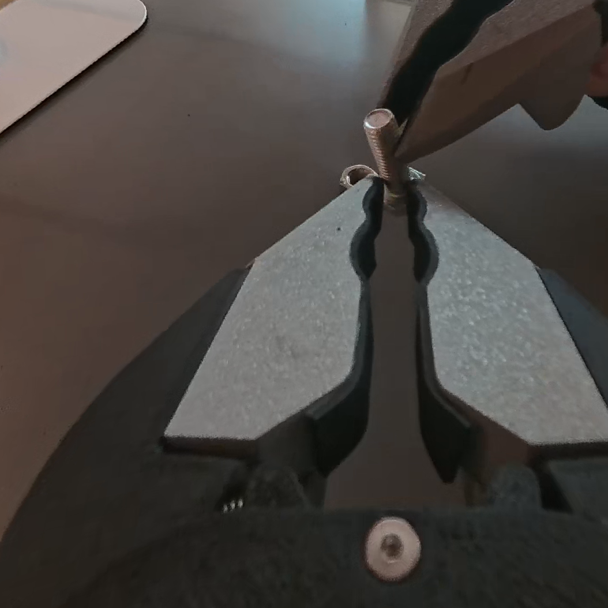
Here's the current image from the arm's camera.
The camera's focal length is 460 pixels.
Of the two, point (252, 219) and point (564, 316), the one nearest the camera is point (564, 316).
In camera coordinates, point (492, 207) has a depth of 203 millimeters.
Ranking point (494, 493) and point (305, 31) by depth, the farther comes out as point (305, 31).
